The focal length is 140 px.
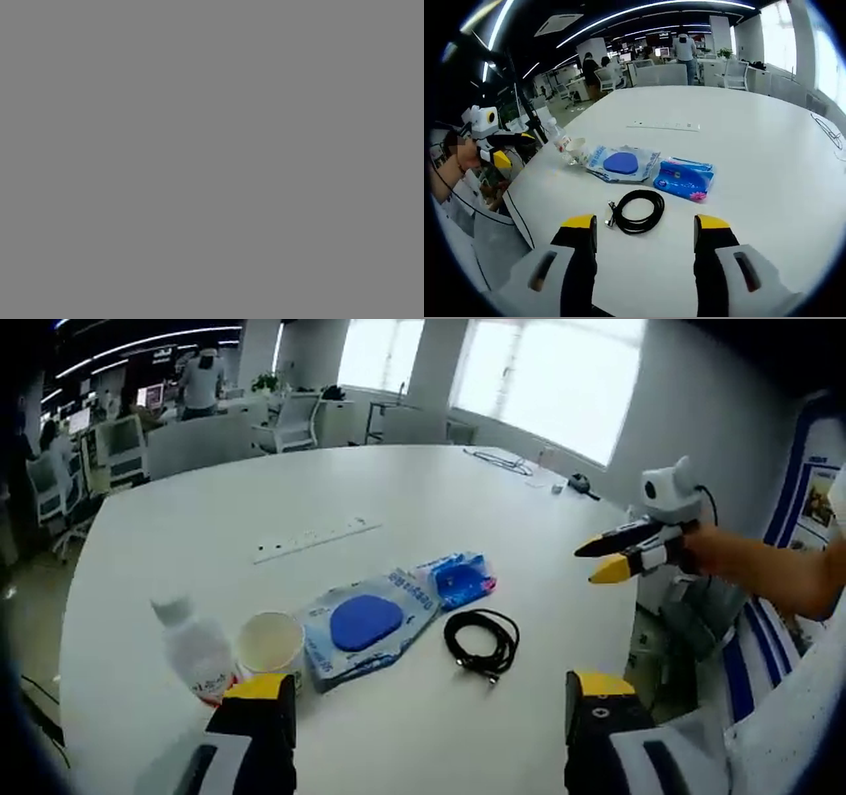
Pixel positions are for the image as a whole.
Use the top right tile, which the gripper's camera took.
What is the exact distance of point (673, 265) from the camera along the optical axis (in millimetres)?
183

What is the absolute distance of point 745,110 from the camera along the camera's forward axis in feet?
1.712

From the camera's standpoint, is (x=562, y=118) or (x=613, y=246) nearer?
(x=613, y=246)

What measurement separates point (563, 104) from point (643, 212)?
519.6cm

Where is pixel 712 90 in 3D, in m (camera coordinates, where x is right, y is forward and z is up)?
(0.465, 0.766, 0.415)

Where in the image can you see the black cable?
(636, 210)

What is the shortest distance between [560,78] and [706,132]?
610.1 cm

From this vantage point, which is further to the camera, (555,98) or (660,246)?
(555,98)

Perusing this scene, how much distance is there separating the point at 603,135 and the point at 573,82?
4.473 m

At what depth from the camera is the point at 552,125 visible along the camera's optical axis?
358mm

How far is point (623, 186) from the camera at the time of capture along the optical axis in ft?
1.135

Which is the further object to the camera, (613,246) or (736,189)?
(736,189)

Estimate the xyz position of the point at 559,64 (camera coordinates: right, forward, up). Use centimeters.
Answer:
(-339.1, 404.4, 364.4)

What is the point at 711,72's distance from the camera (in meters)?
2.226

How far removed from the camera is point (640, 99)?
2.632ft

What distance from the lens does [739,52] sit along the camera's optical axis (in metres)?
3.157

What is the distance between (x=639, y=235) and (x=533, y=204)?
0.373 metres

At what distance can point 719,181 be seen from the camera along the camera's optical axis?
0.974 ft
